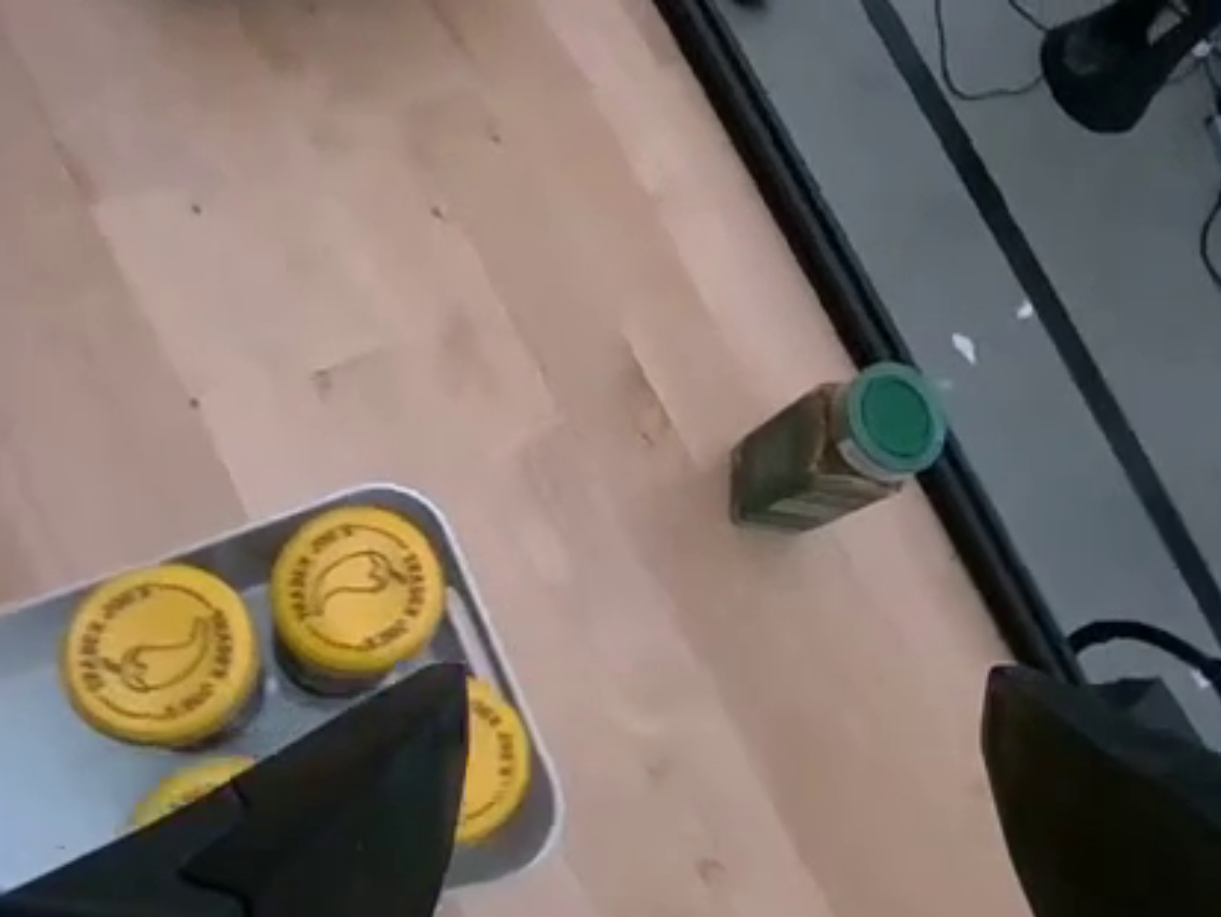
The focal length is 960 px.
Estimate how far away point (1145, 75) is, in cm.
177.6
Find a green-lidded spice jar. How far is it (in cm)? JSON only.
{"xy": [839, 452], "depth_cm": 37.0}
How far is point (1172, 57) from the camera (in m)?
1.75
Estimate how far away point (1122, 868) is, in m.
0.08
